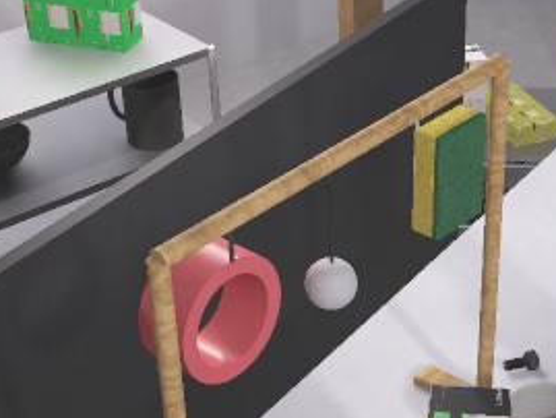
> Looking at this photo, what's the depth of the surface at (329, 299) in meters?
The image puts the surface at (329, 299) at a depth of 1.07 metres.
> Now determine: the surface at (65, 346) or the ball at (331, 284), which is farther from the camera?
Depth comparison of the surface at (65, 346) and the ball at (331, 284): the farther is the surface at (65, 346).
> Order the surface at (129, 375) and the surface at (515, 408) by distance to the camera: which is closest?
Of the surface at (129, 375) and the surface at (515, 408), the shallower in depth is the surface at (515, 408).
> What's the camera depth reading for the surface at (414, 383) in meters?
The surface at (414, 383) is at a depth of 1.41 metres.
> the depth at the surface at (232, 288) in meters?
The surface at (232, 288) appears at a camera distance of 1.06 metres.
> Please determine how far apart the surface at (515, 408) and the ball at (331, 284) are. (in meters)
The straight-line distance between the surface at (515, 408) and the ball at (331, 284) is 0.27 metres.
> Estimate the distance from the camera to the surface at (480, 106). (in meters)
From where the picture was taken, the surface at (480, 106) is about 2.42 metres away.
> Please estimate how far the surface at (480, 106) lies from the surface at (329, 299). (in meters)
The surface at (480, 106) and the surface at (329, 299) sit about 1.40 metres from each other.
